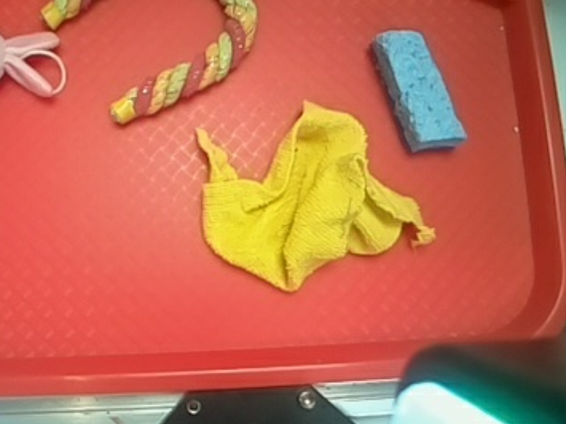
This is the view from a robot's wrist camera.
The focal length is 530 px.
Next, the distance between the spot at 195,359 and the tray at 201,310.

1 inch

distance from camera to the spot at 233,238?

11 inches

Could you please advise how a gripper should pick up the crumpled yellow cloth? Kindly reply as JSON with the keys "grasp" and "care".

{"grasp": "pinch a raised fold near the middle", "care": "close gently and lift slowly, as the cloth is soft and may slip or unfold"}

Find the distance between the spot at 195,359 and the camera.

11 inches

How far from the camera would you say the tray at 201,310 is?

11 inches

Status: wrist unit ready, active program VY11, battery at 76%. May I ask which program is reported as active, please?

VY11

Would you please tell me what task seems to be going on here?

Probably picking up assorted small items

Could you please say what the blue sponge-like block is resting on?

On the red tray

